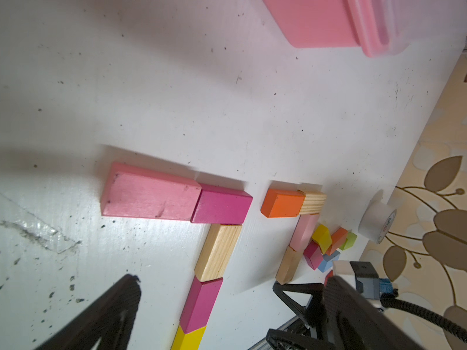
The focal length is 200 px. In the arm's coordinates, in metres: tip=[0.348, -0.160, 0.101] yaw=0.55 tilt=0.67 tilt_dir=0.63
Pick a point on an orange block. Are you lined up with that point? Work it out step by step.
Orange block: at (282, 204)
Spot straight below the gripper: (175, 215)
Offset right in the picture ≈ 0.124 m
Offset up in the picture ≈ -0.039 m (as if seen from straight overhead; perspective puts the point's pixel above the landing spot)
Picture right, in the arm's axes = (cos(yaw), sin(yaw)) = (cos(0.55), sin(0.55)) = (0.853, 0.523)
Picture up, in the arm's axes = (-sin(yaw), cos(yaw)) = (-0.523, 0.853)
Move = offset right * picture right + offset up * picture up = 0.124 * (0.853, 0.523) + (-0.039) * (-0.523, 0.853) = (0.126, 0.032) m
Goal = tip + move = (0.348, -0.160) + (0.126, 0.032) = (0.474, -0.128) m
Distance to move = sqrt(0.126^2 + 0.032^2) = 0.130 m
Lined up (within 0.02 m)? 0.130 >= 0.02, so no
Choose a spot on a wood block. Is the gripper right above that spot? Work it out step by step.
Wood block: at (223, 235)
Spot straight below the gripper: (175, 215)
Offset right in the picture ≈ 0.043 m
Offset up in the picture ≈ -0.041 m
Picture right, in the arm's axes = (cos(yaw), sin(yaw)) = (cos(0.55), sin(0.55)) = (0.853, 0.523)
Picture up, in the arm's axes = (-sin(yaw), cos(yaw)) = (-0.523, 0.853)
Move = offset right * picture right + offset up * picture up = 0.043 * (0.853, 0.523) + (-0.041) * (-0.523, 0.853) = (0.058, -0.012) m
Goal = tip + move = (0.348, -0.160) + (0.058, -0.012) = (0.406, -0.172) m
Distance to move = sqrt(0.058^2 + (-0.012)^2) = 0.059 m
Lined up (within 0.02 m)? 0.059 >= 0.02, so no
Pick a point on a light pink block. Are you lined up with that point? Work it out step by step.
Light pink block: at (303, 232)
Spot straight below the gripper: (175, 215)
Offset right in the picture ≈ 0.185 m
Offset up in the picture ≈ -0.108 m
Picture right, in the arm's axes = (cos(yaw), sin(yaw)) = (cos(0.55), sin(0.55)) = (0.853, 0.523)
Picture up, in the arm's axes = (-sin(yaw), cos(yaw)) = (-0.523, 0.853)
Move = offset right * picture right + offset up * picture up = 0.185 * (0.853, 0.523) + (-0.108) * (-0.523, 0.853) = (0.214, 0.005) m
Goal = tip + move = (0.348, -0.160) + (0.214, 0.005) = (0.562, -0.155) m
Distance to move = sqrt(0.214^2 + 0.005^2) = 0.214 m
Lined up (within 0.02 m)? 0.214 >= 0.02, so no
